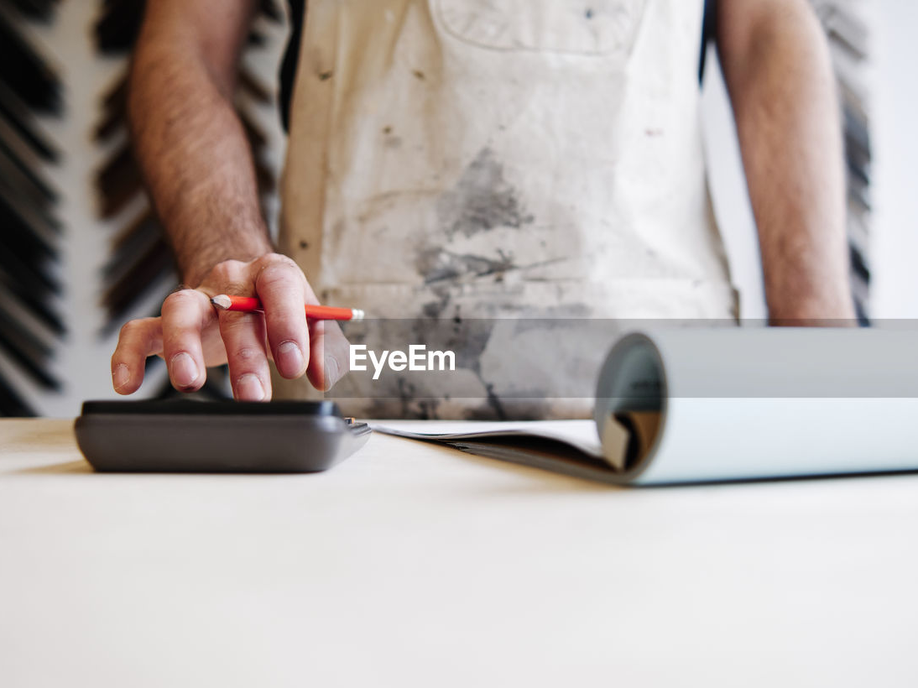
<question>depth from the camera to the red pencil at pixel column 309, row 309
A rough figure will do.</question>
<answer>about 48 cm</answer>
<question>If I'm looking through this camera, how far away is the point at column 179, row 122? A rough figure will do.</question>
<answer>about 70 cm</answer>
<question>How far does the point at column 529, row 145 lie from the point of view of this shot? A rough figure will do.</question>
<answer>about 68 cm</answer>
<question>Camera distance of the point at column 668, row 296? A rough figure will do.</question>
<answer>about 70 cm</answer>
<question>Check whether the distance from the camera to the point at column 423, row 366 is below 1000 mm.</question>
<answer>yes</answer>
